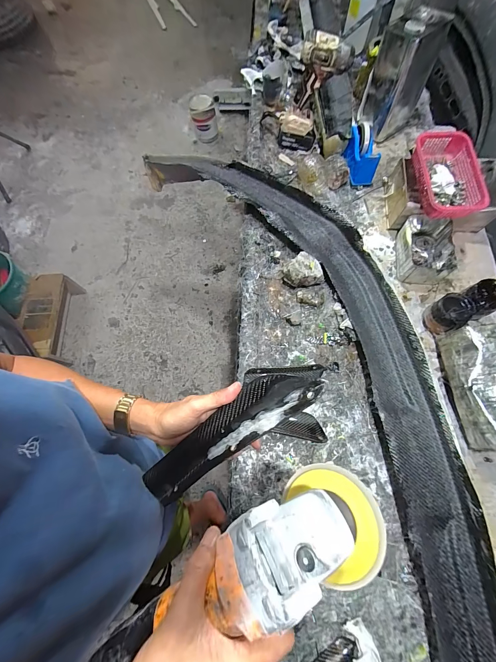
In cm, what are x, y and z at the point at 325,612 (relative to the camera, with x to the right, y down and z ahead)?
(13.7, 49.7, 47.7)

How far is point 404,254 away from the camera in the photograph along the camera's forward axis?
2.272ft

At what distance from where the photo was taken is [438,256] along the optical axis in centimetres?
71.6

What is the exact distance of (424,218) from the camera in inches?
29.23

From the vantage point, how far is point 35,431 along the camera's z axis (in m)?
0.246

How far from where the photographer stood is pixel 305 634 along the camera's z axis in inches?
18.41

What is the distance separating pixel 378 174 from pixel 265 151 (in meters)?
0.361

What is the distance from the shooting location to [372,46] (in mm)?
825

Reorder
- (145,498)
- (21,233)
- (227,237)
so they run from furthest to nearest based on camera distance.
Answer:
(21,233)
(227,237)
(145,498)

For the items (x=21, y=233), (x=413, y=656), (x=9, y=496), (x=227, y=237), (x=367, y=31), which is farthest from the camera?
(x=21, y=233)

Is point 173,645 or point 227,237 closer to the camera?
point 173,645

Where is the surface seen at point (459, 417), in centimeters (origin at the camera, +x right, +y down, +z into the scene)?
(45.7, 18.7, 58.3)

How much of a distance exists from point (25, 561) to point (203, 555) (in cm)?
13.0

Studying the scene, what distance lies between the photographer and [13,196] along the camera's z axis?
2053mm

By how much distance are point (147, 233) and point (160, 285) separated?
1.400 feet

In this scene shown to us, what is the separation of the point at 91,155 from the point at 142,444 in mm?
2663

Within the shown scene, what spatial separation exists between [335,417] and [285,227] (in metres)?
0.483

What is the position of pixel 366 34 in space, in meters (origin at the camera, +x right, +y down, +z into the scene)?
(0.401, -1.003, 0.912)

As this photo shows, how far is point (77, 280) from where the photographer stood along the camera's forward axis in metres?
1.670

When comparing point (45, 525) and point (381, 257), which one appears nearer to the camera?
point (45, 525)

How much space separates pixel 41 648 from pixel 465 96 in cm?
249.6

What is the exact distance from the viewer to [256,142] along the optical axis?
0.875 meters

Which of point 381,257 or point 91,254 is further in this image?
point 91,254
